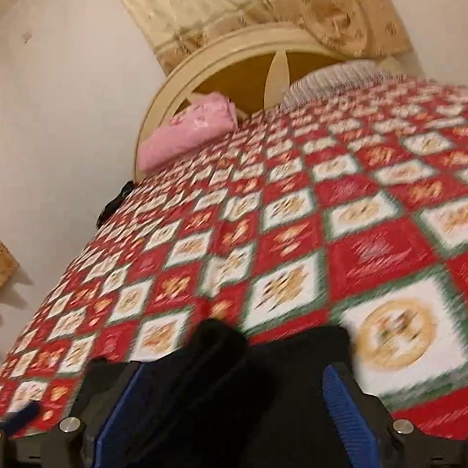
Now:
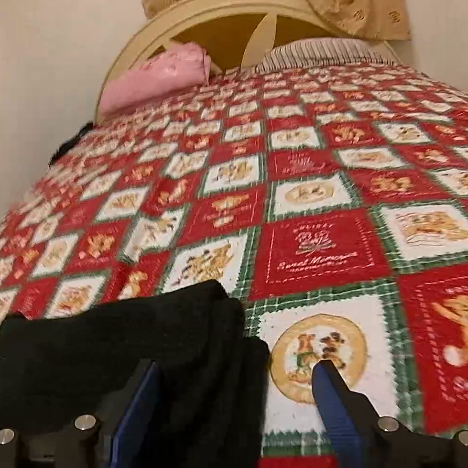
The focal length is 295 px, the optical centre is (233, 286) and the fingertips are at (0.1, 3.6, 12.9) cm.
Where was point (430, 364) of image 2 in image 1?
out of view
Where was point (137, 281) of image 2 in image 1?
[221, 310]
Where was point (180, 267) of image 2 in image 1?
[261, 292]
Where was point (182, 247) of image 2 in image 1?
[258, 276]
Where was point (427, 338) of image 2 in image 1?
out of view
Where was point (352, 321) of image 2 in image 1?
[415, 302]
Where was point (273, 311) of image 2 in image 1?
[350, 309]
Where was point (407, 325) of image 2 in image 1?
[459, 295]
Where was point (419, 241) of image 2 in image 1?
[457, 231]
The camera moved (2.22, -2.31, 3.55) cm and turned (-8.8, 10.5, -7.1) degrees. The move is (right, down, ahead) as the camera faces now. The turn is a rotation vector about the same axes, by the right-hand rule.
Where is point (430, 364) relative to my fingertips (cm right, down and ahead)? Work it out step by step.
Match in image 1: out of view, so can't triangulate
Depth: about 11.5 cm
Right of the camera: about 9.5 cm
Down from the camera: about 3.7 cm
From the fingertips = (right, down, depth) - fingertips = (9.5, 3.7, 11.5) - (0.1, 3.6, 12.9) = (9.4, 0.1, -1.4) cm
Between the fingers? no
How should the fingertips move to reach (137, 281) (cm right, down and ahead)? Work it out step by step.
Match in image 1: (221, 310)
Lens distortion: too large to triangulate
Depth: about 27.8 cm
Right of the camera: about -9.4 cm
Down from the camera: about -0.5 cm
From the fingertips = (right, down, depth) - fingertips = (-9.4, -0.5, 27.8) - (0.1, 3.6, 12.9) = (-9.5, -4.1, 14.9) cm
Between the fingers? no
